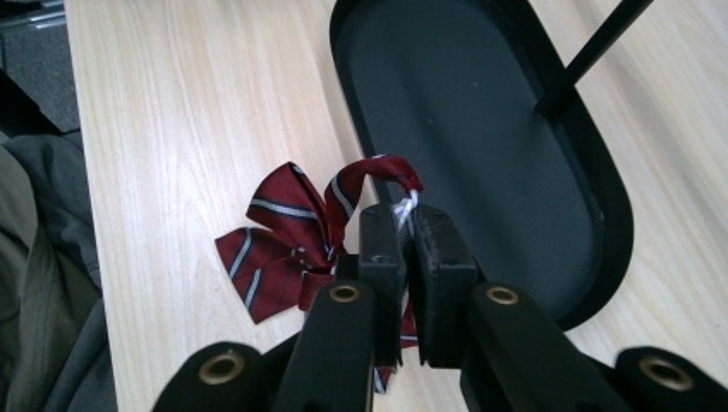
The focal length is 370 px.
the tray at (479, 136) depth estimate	11 inches.
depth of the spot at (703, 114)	11 inches.
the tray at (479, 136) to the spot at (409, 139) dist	2 inches.
